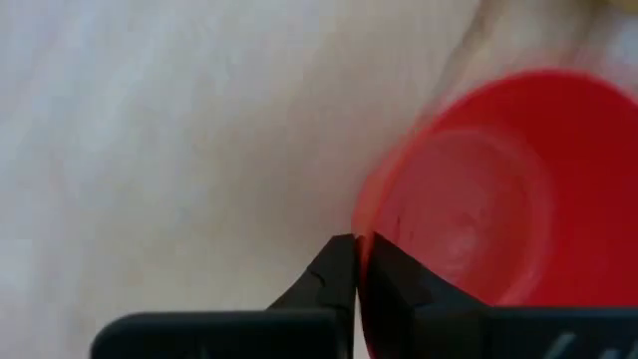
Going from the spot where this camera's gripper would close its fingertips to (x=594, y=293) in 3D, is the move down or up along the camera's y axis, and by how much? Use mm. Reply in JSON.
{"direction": "down", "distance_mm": 25}

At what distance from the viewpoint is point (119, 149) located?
0.11m

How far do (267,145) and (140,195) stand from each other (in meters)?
0.05

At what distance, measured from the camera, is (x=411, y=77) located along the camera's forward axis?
130 millimetres

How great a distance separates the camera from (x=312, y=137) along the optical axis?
12.3 centimetres

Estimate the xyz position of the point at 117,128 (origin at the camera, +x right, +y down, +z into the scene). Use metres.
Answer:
(-0.068, -0.018, 0.107)

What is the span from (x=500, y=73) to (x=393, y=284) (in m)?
0.12

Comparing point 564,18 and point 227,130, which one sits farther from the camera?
point 564,18

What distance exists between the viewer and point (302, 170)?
124 millimetres

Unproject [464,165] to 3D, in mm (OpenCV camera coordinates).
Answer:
(57, -7, 129)

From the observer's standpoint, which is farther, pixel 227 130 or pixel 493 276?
pixel 493 276

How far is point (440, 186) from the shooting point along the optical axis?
0.13 metres

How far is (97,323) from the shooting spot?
11.3cm

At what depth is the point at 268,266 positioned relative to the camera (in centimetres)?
12.6

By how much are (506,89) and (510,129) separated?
19 millimetres

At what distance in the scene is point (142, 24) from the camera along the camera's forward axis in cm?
10.4

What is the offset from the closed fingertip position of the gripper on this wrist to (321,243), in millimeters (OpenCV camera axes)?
(-10, 5, 20)

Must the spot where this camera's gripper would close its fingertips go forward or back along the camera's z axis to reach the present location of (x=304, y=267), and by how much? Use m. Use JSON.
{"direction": "forward", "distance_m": 0.020}

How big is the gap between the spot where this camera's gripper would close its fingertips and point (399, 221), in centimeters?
2.7

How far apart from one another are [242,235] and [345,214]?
0.135 ft

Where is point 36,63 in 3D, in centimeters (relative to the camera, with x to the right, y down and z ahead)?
(-8.8, -3.7, 9.9)

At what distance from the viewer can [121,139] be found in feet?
0.35

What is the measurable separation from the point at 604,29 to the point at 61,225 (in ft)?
0.79

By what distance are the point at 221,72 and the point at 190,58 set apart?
1.1cm

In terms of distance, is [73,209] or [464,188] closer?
[73,209]
